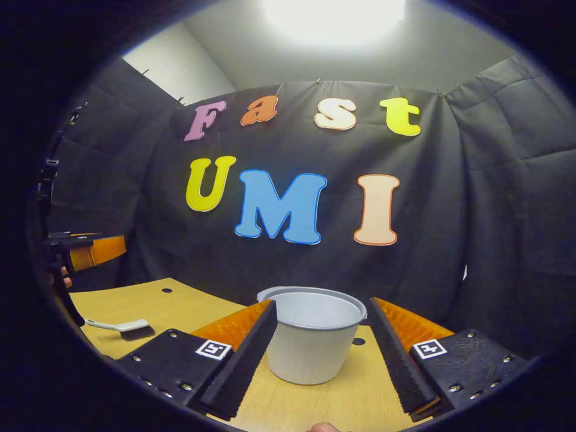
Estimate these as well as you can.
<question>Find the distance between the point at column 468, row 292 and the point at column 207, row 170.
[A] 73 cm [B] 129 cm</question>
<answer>[B] 129 cm</answer>
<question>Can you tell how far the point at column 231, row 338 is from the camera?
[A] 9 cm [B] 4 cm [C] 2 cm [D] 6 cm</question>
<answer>[A] 9 cm</answer>
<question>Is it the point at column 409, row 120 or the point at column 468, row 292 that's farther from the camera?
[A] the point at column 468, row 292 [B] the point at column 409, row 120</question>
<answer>[B] the point at column 409, row 120</answer>
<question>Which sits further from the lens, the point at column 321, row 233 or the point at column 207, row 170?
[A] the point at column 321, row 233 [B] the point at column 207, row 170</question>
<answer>[B] the point at column 207, row 170</answer>
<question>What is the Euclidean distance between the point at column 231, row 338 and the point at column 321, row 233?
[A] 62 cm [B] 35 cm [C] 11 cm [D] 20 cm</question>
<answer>[A] 62 cm</answer>
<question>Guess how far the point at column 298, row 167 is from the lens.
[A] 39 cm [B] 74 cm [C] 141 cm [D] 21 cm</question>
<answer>[B] 74 cm</answer>
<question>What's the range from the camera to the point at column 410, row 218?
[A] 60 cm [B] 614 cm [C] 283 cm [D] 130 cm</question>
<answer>[A] 60 cm</answer>
